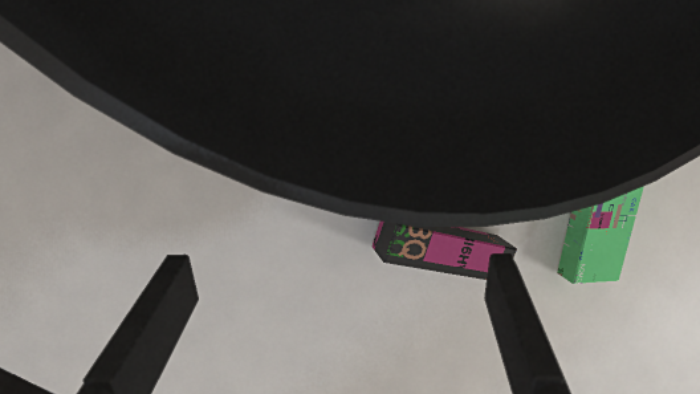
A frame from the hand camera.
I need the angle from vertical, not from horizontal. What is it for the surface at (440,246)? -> 90 deg
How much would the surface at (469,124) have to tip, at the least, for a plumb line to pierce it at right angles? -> 63 deg
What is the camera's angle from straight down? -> 24 deg
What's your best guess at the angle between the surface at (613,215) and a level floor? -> 0 deg
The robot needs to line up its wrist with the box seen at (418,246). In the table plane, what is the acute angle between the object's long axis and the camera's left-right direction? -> 17 deg
